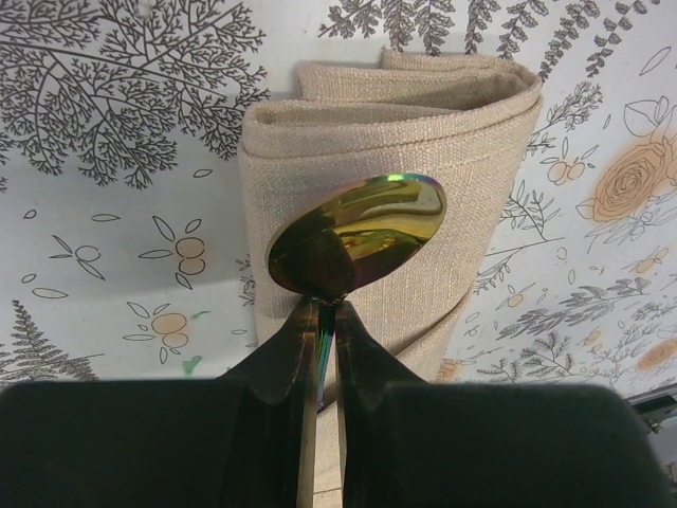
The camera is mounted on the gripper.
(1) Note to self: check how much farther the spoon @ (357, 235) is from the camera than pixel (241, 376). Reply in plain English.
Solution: 3.2 cm.
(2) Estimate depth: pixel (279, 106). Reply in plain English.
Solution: Maybe 11.1 cm.
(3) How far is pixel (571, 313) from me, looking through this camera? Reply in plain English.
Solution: About 25.0 cm from the camera.
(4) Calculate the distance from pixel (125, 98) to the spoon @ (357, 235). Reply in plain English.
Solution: I get 7.1 cm.
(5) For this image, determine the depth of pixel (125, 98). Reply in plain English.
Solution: It's roughly 10.9 cm from the lens.
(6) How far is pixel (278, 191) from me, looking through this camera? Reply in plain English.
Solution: Roughly 10.9 cm from the viewpoint.
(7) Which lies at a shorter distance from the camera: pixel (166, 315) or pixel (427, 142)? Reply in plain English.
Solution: Going with pixel (427, 142).
